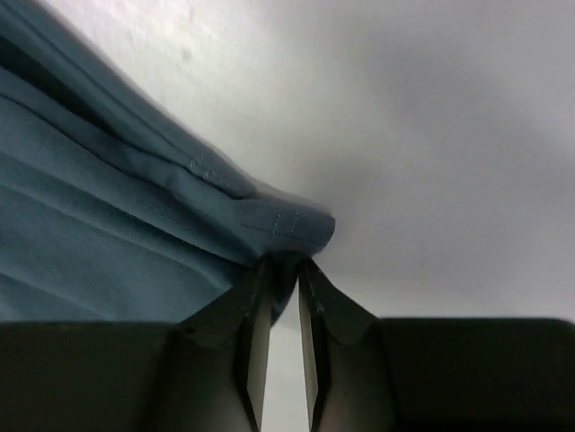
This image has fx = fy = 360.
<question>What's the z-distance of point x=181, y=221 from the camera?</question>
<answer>13.2 cm or so.</answer>
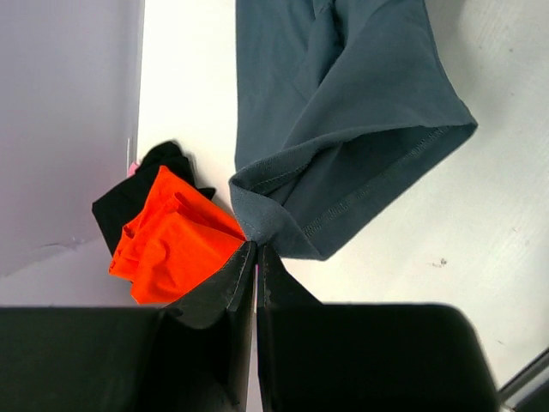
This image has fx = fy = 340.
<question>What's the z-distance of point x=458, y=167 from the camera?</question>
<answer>36.3 cm or so.</answer>
